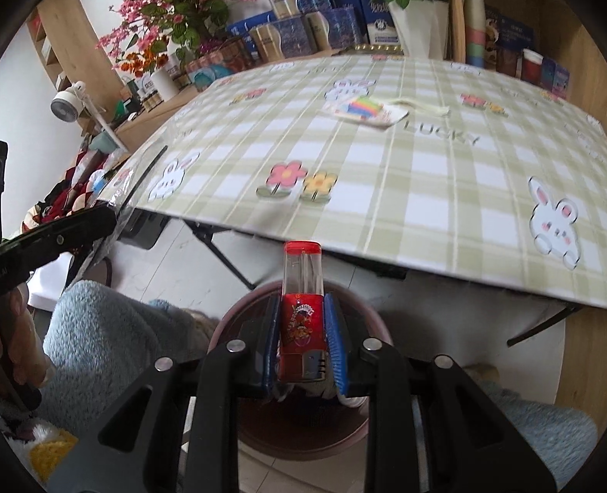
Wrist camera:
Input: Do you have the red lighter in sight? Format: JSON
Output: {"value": true}
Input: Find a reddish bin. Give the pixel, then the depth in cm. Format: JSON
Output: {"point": [302, 420], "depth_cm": 32.9}
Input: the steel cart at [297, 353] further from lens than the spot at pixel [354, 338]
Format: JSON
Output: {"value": null}
